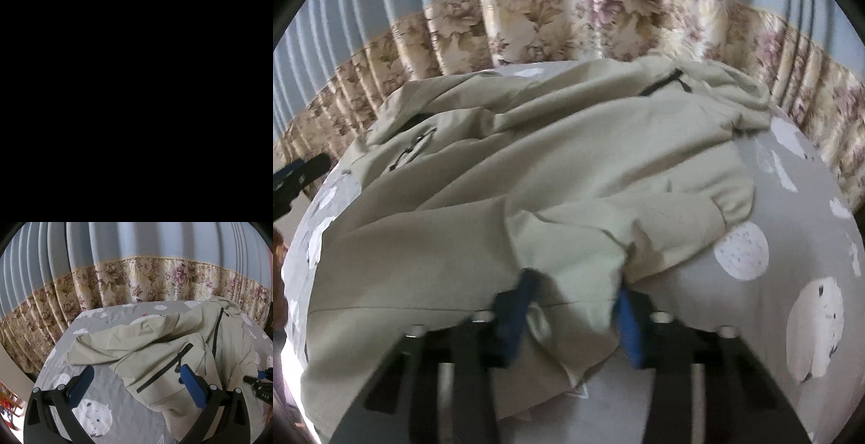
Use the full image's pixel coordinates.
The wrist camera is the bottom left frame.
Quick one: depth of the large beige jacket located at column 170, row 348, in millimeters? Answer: I'd say 200 millimeters.
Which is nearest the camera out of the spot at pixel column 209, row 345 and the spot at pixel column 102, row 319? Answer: The spot at pixel column 209, row 345 is closer.
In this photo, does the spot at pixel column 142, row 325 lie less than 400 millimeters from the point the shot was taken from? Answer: yes
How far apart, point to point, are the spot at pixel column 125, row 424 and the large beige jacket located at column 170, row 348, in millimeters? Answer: Roughly 169 millimeters.
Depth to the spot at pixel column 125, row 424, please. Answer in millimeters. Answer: That's 134 millimeters.
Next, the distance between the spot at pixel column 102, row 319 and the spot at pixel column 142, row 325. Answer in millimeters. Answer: About 281 millimeters apart.
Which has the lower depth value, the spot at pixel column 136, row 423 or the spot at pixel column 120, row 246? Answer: The spot at pixel column 136, row 423 is nearer.
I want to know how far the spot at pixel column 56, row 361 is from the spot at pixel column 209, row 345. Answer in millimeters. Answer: They're about 471 millimeters apart.
